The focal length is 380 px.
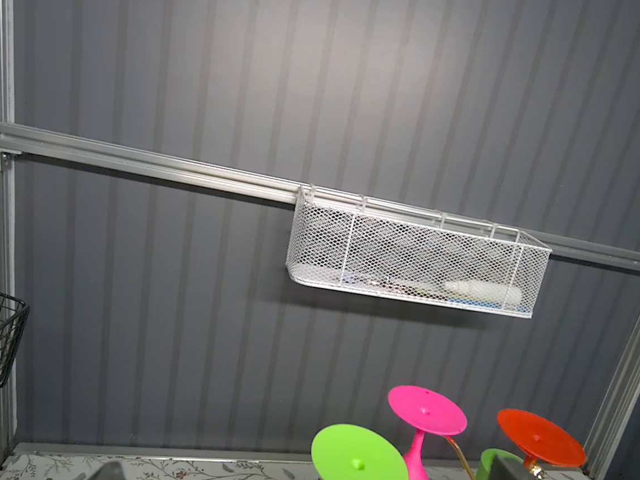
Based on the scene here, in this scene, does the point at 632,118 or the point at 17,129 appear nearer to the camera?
the point at 17,129

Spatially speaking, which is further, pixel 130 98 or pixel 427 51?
pixel 427 51

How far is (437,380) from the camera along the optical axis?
750 mm

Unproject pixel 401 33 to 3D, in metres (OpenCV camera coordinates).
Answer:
(0.122, -0.289, 0.594)

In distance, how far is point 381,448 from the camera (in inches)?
11.85

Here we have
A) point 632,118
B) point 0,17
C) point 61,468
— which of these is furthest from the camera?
point 632,118

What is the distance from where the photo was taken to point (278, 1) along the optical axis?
1.823 ft

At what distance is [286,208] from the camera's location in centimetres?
61.9

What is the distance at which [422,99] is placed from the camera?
622 millimetres

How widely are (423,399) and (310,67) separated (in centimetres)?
45.7

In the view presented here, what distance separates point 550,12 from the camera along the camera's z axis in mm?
631

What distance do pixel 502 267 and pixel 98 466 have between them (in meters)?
0.70

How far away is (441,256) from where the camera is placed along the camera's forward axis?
0.55 meters

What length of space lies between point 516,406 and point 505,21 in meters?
0.69

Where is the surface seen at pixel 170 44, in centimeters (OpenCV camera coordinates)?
(-21.1, -25.6, 54.1)

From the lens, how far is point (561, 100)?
2.190ft

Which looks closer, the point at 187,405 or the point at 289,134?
the point at 289,134

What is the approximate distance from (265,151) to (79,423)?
547mm

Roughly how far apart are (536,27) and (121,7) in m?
0.62

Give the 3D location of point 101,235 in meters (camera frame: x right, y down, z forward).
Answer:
(-0.338, -0.006, 0.573)

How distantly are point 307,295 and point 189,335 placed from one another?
21.3 centimetres

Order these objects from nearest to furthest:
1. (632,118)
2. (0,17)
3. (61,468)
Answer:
1. (0,17)
2. (61,468)
3. (632,118)

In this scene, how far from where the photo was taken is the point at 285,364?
680 mm
